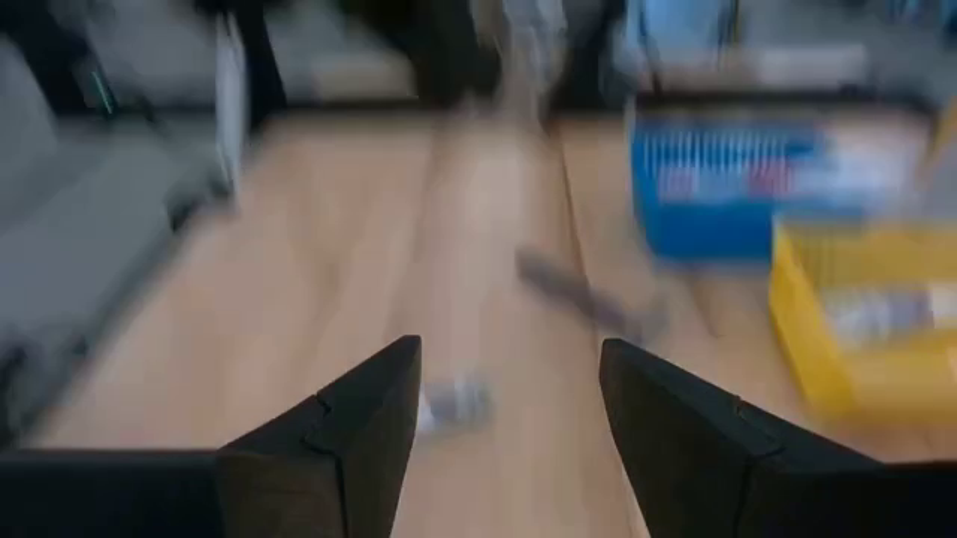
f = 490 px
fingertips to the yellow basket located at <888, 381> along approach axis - 9.9 centimeters
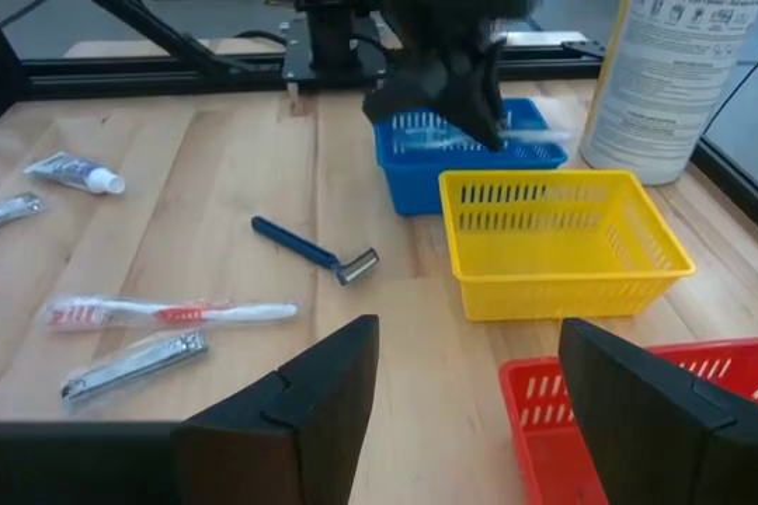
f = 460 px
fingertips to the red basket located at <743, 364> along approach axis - 11.5 centimeters
